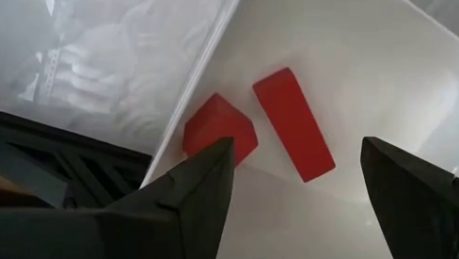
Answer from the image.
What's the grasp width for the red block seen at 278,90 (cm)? About 2.5 centimetres.
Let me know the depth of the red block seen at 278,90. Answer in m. About 0.187 metres.
